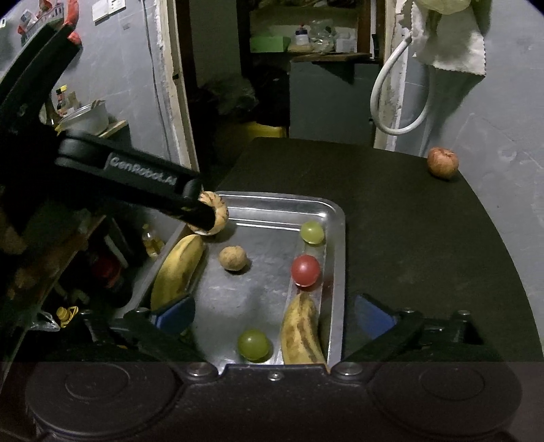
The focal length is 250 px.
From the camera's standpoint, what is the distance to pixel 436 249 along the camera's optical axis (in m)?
0.29

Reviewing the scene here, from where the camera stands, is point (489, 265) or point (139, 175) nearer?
point (139, 175)

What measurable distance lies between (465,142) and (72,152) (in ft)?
2.08

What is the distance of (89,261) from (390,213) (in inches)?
51.55

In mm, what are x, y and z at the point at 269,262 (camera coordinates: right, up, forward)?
(-7, -31, 283)

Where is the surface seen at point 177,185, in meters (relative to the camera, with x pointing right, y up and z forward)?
(-0.054, 0.027, 0.131)

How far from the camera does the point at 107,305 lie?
1063mm

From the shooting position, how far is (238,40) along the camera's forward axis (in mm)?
1503

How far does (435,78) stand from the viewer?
1.668ft

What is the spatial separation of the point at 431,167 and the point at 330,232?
28.9 centimetres

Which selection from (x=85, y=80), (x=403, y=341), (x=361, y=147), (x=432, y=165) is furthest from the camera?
(x=85, y=80)

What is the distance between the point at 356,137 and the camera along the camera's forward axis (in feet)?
3.63

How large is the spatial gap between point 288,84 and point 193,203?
1634 mm

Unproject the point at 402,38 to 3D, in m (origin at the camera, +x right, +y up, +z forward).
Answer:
(0.358, 0.553, 0.486)

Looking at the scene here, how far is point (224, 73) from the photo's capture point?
5.363ft

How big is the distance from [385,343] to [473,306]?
0.819 ft

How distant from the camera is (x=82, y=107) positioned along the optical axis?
69.4 cm

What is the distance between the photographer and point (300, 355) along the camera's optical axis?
168 mm

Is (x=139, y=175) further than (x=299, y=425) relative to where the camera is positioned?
Yes

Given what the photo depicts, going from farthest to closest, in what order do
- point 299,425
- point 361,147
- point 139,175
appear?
point 361,147, point 139,175, point 299,425

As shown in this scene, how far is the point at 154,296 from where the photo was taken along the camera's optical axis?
0.697 ft

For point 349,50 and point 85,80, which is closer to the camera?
point 85,80

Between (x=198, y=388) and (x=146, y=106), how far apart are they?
100.1 centimetres
